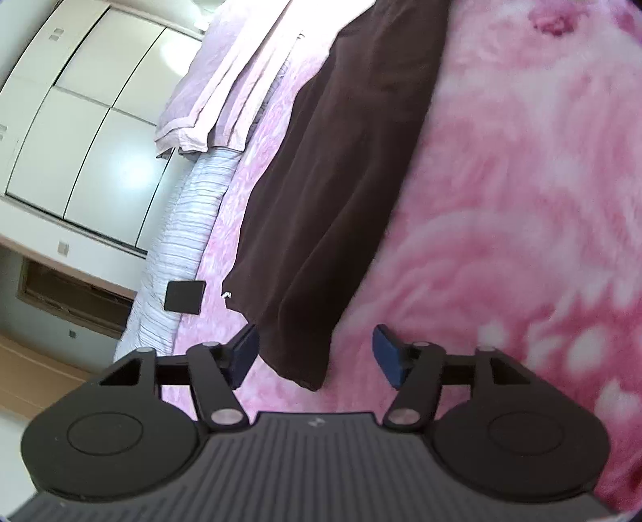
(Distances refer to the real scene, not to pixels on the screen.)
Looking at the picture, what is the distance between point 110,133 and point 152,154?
0.42 metres

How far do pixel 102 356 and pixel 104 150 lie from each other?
6.850 feet

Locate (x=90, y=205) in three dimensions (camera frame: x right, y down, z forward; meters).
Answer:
(-1.755, -0.430, 1.791)

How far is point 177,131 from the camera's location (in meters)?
0.71

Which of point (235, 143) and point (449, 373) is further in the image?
point (235, 143)

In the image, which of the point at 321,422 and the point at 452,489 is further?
the point at 321,422

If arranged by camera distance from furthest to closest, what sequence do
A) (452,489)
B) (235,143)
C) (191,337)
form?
(235,143), (191,337), (452,489)

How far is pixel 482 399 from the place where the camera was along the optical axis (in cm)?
6.3

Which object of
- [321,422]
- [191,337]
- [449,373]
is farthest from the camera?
[191,337]

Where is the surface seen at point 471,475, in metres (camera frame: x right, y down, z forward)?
(0.028, 0.040, 0.041)

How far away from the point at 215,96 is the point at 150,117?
1.73 m

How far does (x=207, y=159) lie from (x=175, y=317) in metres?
0.42

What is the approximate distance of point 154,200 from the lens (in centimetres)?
202.6

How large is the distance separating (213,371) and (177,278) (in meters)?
0.70

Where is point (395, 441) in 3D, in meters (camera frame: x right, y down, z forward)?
(0.016, 0.038, 0.054)

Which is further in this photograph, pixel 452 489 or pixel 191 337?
pixel 191 337

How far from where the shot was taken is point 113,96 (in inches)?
67.10

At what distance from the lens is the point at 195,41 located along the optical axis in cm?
190.3

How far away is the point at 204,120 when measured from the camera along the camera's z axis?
69.7 centimetres

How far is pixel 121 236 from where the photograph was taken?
77.24 inches

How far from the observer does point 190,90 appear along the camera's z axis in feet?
2.36

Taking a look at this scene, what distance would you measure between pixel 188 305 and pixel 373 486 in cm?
64.8

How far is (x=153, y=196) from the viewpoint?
6.670 feet
